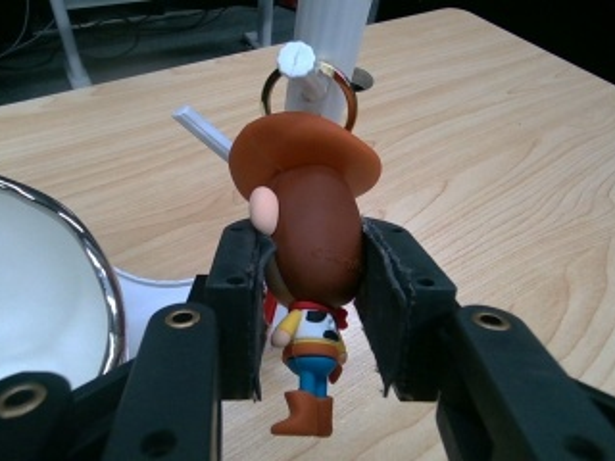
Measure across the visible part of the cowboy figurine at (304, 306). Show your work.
True size ≈ 7.1 cm
Edges: (304, 114), (304, 435)
Apparent size = 435 − 114 = 321 px
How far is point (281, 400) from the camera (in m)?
0.198
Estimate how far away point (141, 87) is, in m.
0.362
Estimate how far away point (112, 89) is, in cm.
35.7
